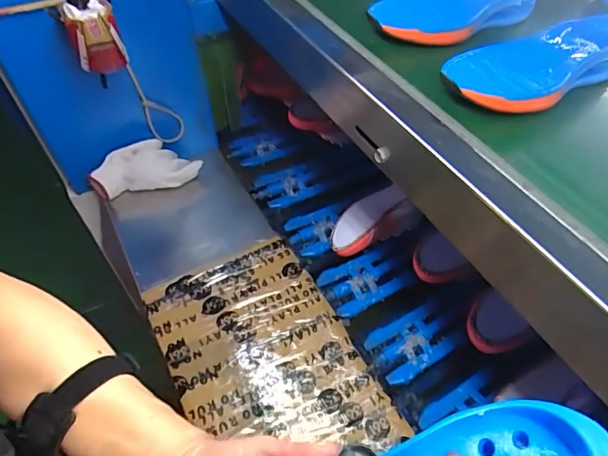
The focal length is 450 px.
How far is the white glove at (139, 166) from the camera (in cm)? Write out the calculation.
Edges: (89, 181), (202, 160)
Physical span ≈ 21.3 cm
Apparent span = √((202 - 89)² + (181 - 160)²) = 115 px
Distance from the camera = focal length · physical span / apparent span = 450 · 21.3 / 115 = 83.3 cm
